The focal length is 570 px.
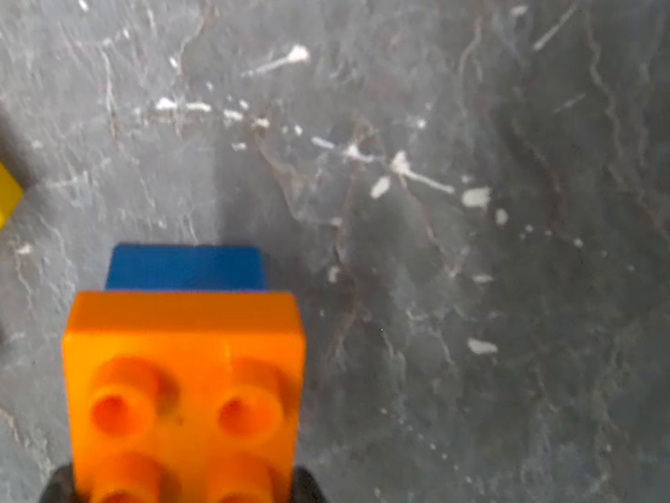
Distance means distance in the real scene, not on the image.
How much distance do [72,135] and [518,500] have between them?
0.475 feet

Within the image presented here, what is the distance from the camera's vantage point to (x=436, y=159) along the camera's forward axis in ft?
0.405

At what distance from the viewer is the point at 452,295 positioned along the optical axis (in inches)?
5.51

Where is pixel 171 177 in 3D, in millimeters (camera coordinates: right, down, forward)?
(-34, -14, 112)

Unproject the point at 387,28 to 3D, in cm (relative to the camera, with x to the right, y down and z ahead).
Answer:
(0.9, -3.9, 10.8)

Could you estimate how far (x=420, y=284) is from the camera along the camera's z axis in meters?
0.137

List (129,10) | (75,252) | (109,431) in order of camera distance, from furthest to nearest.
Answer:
(75,252) → (129,10) → (109,431)

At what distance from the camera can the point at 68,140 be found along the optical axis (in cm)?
10.4

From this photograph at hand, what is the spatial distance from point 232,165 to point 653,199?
8.8 centimetres

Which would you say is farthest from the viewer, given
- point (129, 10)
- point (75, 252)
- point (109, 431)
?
point (75, 252)

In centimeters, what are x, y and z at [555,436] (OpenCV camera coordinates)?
(5.1, 4.1, 16.7)

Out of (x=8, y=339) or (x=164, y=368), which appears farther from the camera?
(x=8, y=339)

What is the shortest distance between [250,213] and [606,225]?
0.076 metres

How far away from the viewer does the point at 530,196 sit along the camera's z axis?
0.132m

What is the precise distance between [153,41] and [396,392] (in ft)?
0.318

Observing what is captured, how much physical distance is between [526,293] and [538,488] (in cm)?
5.8

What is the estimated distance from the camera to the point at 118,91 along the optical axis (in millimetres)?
102

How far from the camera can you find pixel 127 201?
113 mm

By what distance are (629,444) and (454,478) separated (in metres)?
0.043

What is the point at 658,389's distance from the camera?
16.4 cm

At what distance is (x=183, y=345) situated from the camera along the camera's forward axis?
0.074 metres

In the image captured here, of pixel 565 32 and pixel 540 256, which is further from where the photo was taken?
pixel 540 256

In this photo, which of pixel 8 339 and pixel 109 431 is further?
pixel 8 339
